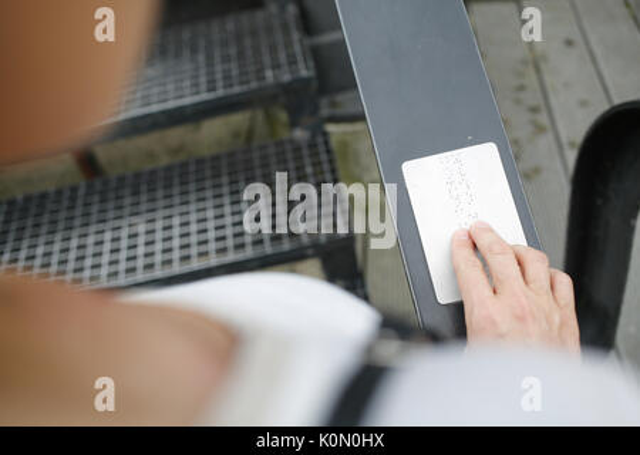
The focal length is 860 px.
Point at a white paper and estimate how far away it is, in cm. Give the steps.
Position in the image: (458, 205)
Edges: (438, 300), (472, 147)
Size in the image = sqrt((472 - 438)^2 + (300 - 147)^2) = 157 px
Real size: about 14.5 cm
Distance from the camera = focal length * real size / size in the image = 860 * 14.5 / 157 = 79.4 cm
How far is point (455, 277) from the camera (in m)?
0.78
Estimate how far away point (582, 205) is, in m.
1.19
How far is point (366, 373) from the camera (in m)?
0.54
